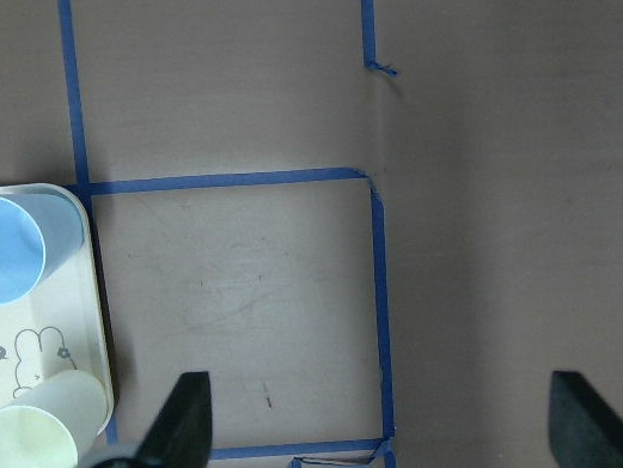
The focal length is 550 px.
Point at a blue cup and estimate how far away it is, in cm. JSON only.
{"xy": [17, 239], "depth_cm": 45.1}
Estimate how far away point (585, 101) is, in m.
0.448
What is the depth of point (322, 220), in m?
0.456
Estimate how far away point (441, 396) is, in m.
0.476
